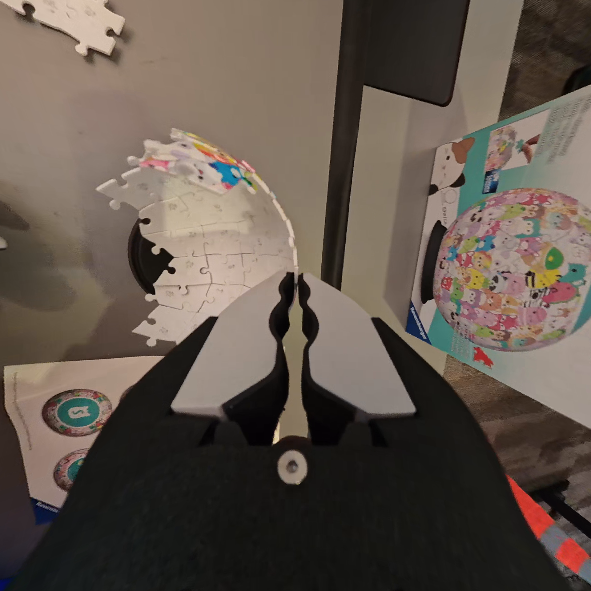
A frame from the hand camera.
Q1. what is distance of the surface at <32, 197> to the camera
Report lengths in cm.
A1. ~16.3 cm

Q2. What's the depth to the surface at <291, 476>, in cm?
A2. ~5.0 cm

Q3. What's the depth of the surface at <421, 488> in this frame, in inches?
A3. ~1.8 in

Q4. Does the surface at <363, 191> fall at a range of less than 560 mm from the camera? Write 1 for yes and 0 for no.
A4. 1

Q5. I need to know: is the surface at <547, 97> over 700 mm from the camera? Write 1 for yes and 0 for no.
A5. 1

